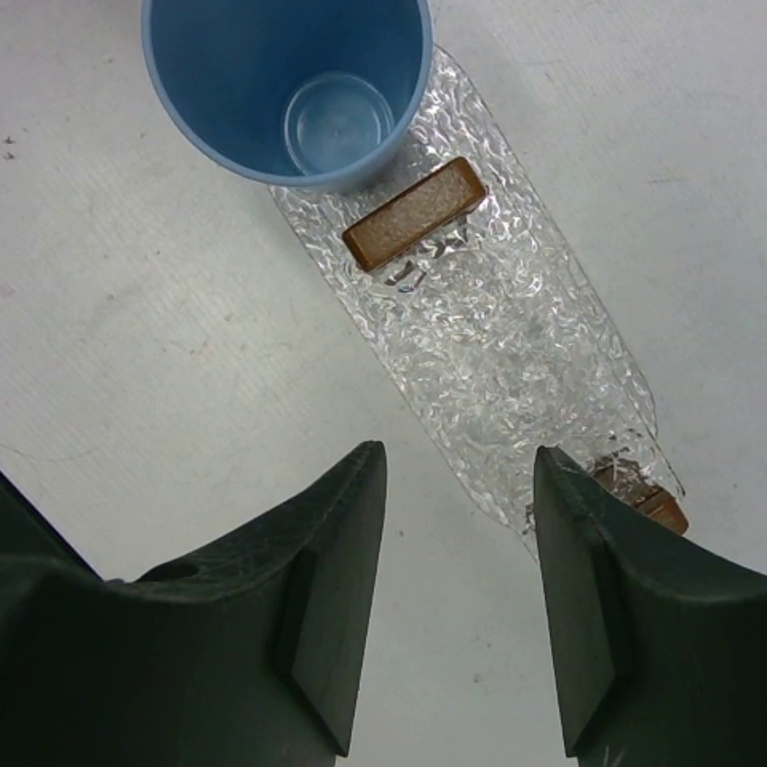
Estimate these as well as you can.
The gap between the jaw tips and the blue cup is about 242 mm.
